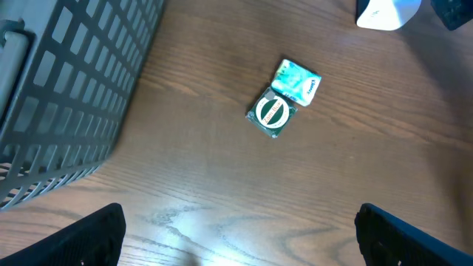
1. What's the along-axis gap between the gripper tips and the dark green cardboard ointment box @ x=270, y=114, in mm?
302 mm.
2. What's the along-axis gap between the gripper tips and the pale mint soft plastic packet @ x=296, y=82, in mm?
327 mm.
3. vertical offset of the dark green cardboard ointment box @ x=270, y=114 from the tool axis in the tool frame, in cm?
Down 7.6 cm.
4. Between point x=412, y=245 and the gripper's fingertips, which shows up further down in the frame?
Point x=412, y=245.
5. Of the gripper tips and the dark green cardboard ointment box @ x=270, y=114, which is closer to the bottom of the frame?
The gripper tips.
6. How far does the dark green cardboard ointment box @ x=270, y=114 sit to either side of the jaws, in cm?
Right 5.3 cm.
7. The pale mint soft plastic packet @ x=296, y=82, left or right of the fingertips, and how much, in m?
Right 0.098 m.
